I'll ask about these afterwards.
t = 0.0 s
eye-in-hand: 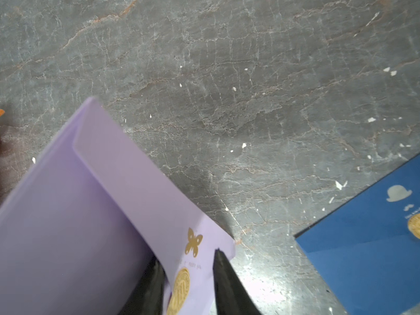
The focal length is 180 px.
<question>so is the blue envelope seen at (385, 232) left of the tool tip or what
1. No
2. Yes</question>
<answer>1. No</answer>
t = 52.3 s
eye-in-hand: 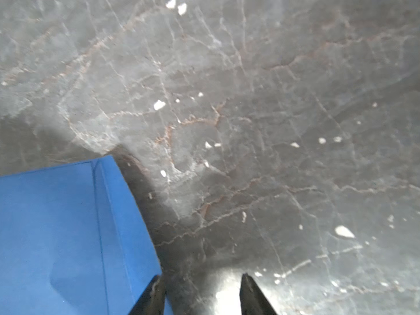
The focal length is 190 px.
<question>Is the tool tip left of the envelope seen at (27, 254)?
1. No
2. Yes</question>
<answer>1. No</answer>
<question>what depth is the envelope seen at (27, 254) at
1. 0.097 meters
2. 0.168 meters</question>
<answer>1. 0.097 meters</answer>
